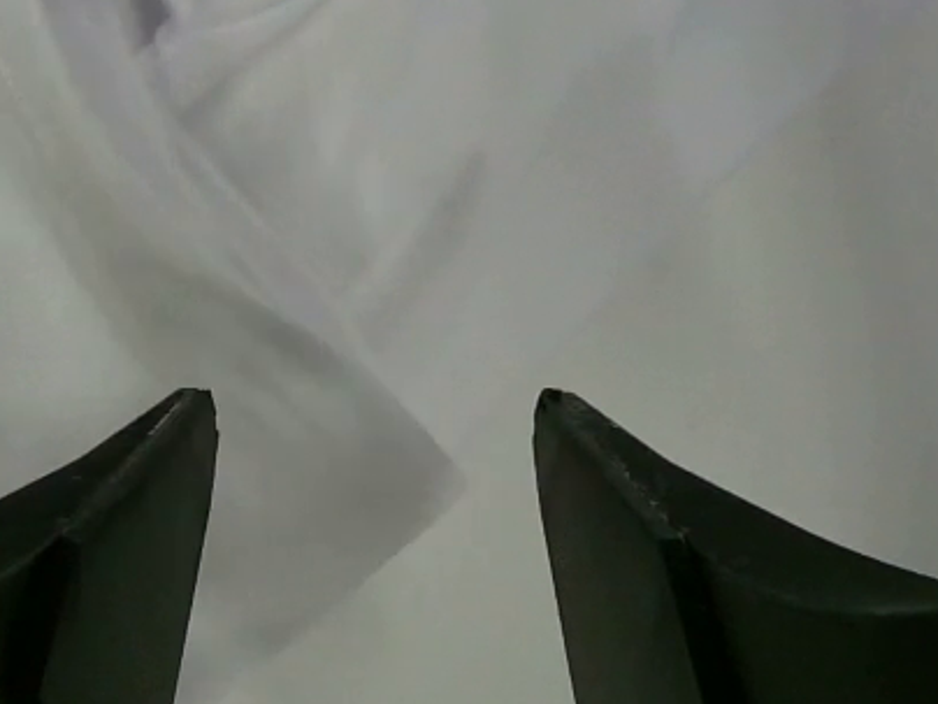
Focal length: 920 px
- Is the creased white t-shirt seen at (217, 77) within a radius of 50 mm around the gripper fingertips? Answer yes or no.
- no
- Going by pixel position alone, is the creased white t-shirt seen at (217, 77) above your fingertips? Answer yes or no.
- yes
